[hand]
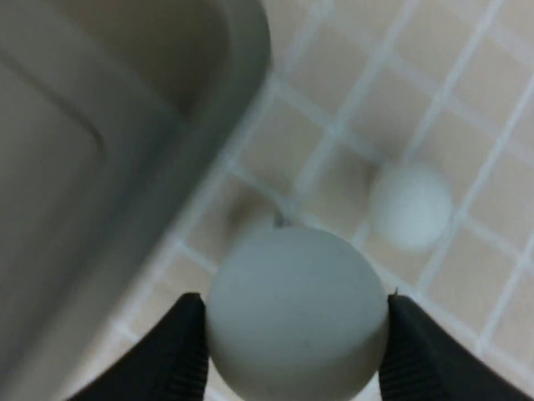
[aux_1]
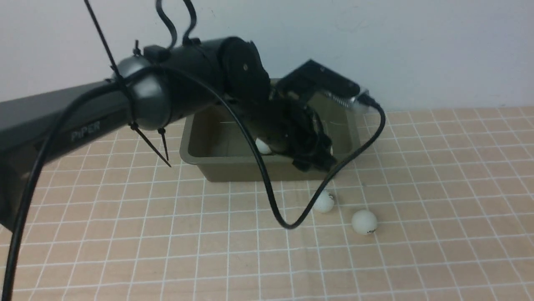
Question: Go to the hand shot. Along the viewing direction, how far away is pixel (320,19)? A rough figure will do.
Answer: About 291 millimeters

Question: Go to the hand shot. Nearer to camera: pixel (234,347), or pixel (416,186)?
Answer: Pixel (234,347)

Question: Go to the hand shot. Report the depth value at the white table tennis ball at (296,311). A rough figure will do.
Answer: About 96 millimeters

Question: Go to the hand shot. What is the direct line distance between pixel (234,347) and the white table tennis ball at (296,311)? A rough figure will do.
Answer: About 14 millimeters

